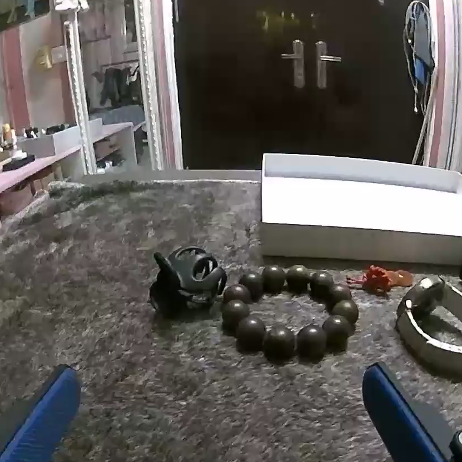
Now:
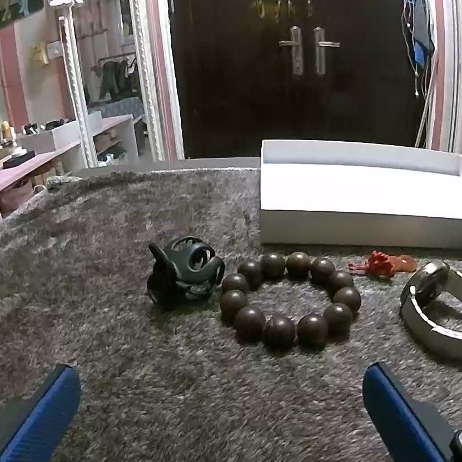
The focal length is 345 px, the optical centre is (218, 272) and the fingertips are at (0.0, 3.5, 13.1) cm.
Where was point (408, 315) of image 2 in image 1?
[404, 328]
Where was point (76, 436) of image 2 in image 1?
[79, 438]
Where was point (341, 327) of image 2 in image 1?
[339, 338]
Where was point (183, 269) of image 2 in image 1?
[186, 278]
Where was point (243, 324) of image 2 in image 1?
[244, 333]
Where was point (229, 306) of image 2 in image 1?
[231, 315]
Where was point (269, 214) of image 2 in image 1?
[269, 227]
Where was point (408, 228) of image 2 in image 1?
[405, 243]
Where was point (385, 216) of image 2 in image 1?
[383, 232]
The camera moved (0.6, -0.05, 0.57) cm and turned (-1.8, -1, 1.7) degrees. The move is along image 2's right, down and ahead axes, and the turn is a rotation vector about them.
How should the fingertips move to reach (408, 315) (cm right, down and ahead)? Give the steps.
Same point in image 1: (404, 328)
Lens distortion: too large to triangulate
Estimated depth: about 20.0 cm
Right of the camera: about 12.4 cm
Down from the camera: about 2.8 cm
Offset = (right, down, depth) - fingertips = (12.4, 2.8, 20.0) - (0.0, 3.5, 13.1) = (12.4, -0.7, 6.9) cm
Between the fingers? no
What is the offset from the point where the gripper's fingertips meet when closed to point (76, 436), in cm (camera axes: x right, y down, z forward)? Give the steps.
Same point in image 1: (79, 438)
Lens distortion: large, but it has little effect on this depth
Without the rotation = (79, 438) rotated by (1.8, 1, -1.7) degrees = (93, 428)
Shift in x = 93 - 76 = 17 px
Pixels from centre = 93 - 218 = -125 px
Depth = (focal length * move right - pixels from centre * move ahead) / shift = (345 * 0.6 - (-125) * 0.57) / 17 = (207 - (-71.25)) / 17 = 278.25 / 17 = 16.4 cm
Right of the camera: about -7.9 cm
Down from the camera: about 9.1 cm
Offset = (right, down, depth) - fingertips = (-7.9, 9.1, 16.4) - (0.0, 3.5, 13.1) = (-7.9, 5.6, 3.3) cm
Between the fingers? no
